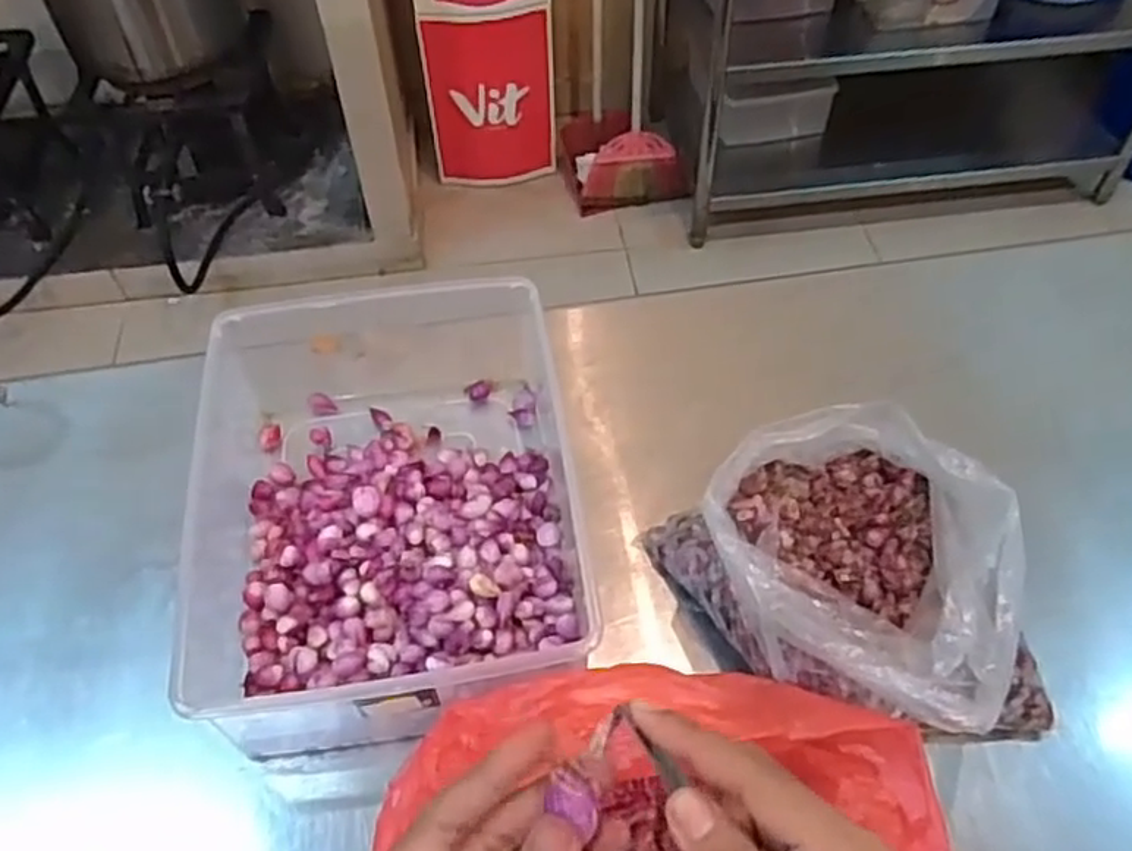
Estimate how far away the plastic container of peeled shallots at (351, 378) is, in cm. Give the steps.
Edge pixels: (378, 289), (378, 744)
True size ≈ 37.8 cm
Size in the image = 744 - 289 = 455 px
Focal length ≈ 900 px
Distance = focal length * true size / size in the image = 900 * 37.8 / 455 = 74.8 cm
